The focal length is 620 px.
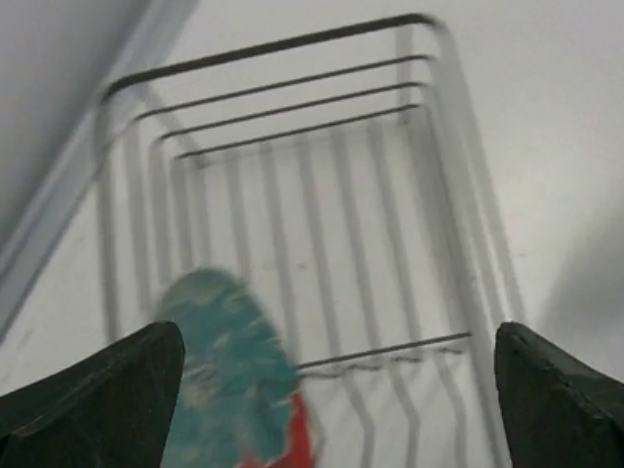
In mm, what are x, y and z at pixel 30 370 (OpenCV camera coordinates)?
(-227, 111, 512)

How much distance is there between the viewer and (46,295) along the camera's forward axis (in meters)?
0.531

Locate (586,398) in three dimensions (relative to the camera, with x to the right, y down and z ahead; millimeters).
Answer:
(42, 25, 90)

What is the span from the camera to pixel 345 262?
0.488 meters

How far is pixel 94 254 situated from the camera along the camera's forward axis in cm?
53.4

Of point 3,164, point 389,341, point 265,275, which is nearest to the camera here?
point 389,341

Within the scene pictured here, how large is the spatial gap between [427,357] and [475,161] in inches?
6.48

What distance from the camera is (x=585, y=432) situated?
8.7 cm

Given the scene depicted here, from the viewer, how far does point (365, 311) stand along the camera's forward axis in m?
0.471

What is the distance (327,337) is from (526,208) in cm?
18.5

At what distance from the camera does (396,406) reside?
17.42 inches

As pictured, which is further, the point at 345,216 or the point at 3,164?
the point at 3,164

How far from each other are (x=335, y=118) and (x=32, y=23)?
0.852 ft

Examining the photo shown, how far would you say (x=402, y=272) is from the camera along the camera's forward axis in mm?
477

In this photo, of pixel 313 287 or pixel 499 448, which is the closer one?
pixel 499 448

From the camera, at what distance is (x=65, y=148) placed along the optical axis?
59.4 cm

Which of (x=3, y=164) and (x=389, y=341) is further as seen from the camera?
(x=3, y=164)

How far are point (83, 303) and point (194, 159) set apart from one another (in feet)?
0.497

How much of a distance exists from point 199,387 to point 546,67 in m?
0.380

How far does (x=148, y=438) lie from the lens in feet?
0.426

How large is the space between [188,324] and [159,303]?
3.5 cm

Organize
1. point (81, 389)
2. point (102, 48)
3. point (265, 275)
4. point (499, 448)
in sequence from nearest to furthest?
point (81, 389) < point (499, 448) < point (265, 275) < point (102, 48)

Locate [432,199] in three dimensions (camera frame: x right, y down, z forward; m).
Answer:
(0.097, -0.028, 0.494)
